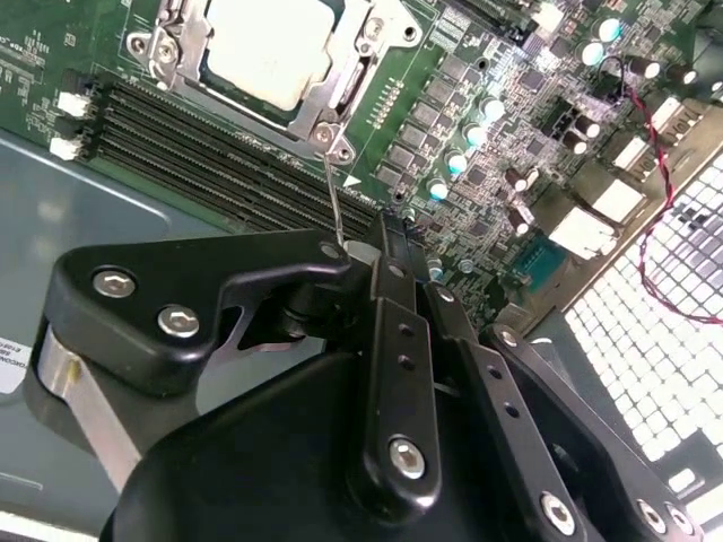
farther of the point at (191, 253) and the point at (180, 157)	the point at (180, 157)
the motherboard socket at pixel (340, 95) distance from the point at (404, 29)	3.5 cm
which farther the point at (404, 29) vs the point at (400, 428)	the point at (404, 29)
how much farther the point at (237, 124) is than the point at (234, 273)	10.6 cm
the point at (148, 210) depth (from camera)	20.9 cm
